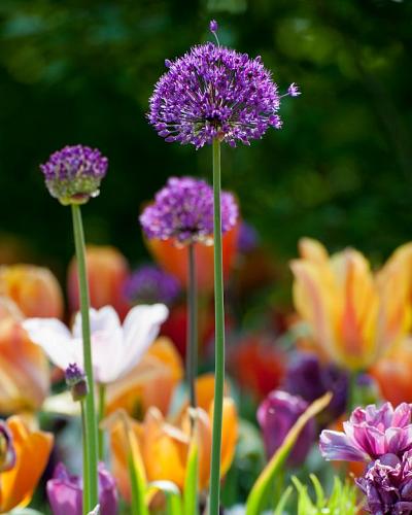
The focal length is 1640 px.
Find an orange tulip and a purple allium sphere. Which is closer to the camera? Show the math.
Orange tulip: pixel (174, 443), depth: about 118.4 cm
Purple allium sphere: pixel (214, 98), depth: about 93.7 cm
Comparison: 93.7 < 118.4
Closer to the camera: purple allium sphere
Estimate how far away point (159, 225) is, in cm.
120.5
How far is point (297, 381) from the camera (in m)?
1.419
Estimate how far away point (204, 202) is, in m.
1.205
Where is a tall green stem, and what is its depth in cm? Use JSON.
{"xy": [87, 358], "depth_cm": 103.8}
